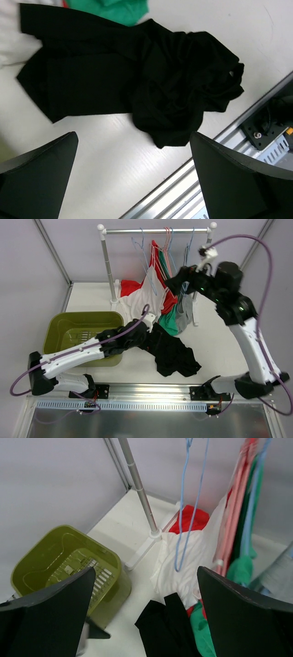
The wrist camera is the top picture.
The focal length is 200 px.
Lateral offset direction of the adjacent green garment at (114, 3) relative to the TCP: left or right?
Left.
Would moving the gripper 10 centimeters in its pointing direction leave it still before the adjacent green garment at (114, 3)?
Yep.
